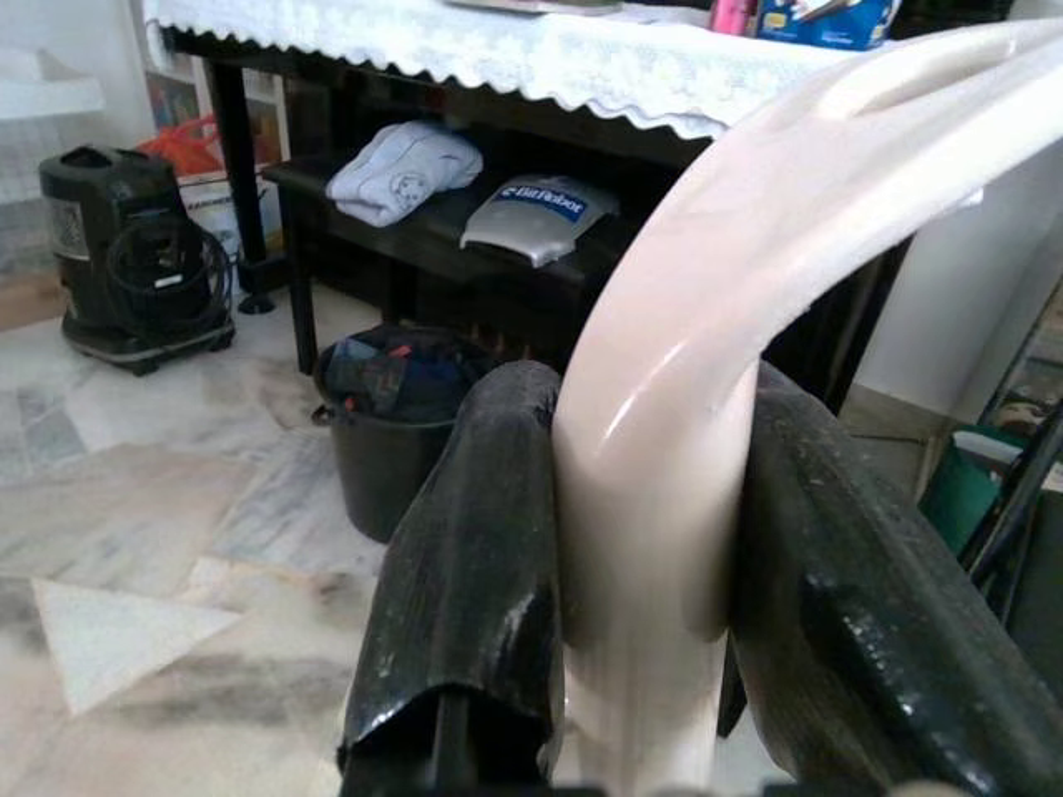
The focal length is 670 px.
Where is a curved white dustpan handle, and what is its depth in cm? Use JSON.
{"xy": [661, 452], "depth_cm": 6.1}
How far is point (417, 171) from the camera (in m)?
1.078
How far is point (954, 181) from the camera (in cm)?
6.4
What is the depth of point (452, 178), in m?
1.125
